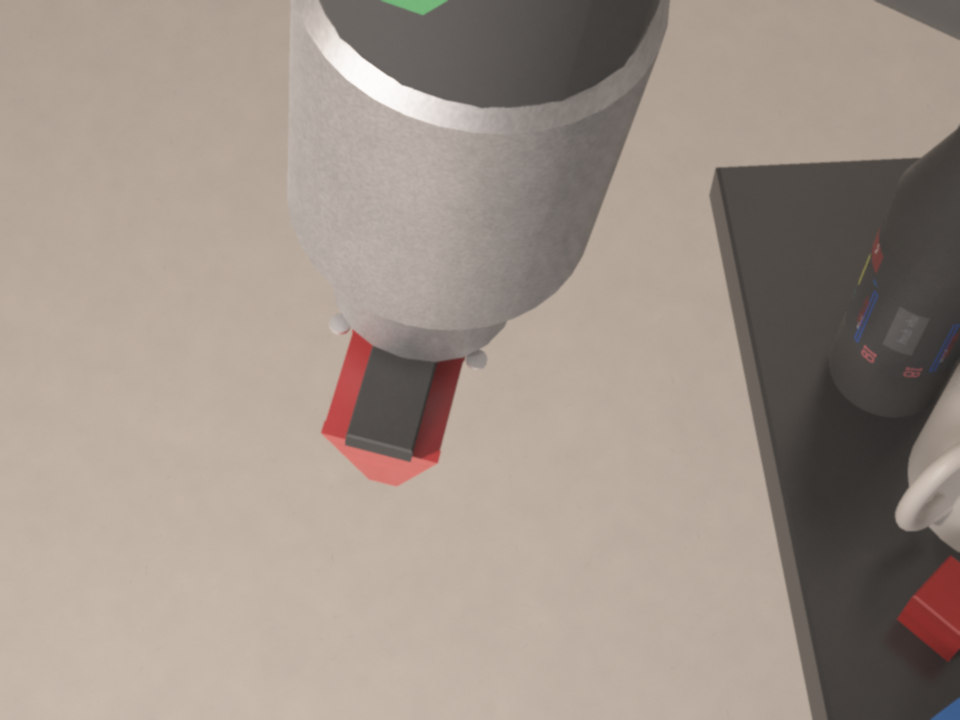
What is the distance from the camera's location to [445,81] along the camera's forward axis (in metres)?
0.22

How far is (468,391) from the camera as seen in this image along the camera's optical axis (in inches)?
70.41

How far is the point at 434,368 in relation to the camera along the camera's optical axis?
32.4 cm

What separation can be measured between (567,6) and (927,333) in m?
0.50

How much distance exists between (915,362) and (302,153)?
0.49 meters

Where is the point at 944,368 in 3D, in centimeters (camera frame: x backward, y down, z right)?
(-70.0, 0.4, 22.8)

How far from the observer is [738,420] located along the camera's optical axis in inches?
69.66

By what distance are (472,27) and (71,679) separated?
1.50 meters

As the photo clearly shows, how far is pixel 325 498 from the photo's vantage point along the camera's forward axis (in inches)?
67.22

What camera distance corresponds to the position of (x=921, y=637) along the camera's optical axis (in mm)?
668

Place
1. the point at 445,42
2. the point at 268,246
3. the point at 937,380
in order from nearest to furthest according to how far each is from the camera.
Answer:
the point at 445,42 → the point at 937,380 → the point at 268,246

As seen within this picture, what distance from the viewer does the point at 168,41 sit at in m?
2.10

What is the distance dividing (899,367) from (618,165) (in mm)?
1319

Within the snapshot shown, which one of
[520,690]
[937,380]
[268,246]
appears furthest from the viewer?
[268,246]

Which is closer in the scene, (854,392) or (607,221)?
(854,392)

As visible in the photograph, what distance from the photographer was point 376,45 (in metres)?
0.22

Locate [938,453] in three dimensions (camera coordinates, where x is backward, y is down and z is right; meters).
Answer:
(-0.671, 0.044, 0.216)

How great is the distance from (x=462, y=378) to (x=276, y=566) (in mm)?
336

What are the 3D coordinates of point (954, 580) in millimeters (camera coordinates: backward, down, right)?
(-654, 101, 218)

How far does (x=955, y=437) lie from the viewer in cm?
65.0

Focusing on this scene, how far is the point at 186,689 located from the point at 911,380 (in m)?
1.09

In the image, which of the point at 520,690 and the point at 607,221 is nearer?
the point at 520,690
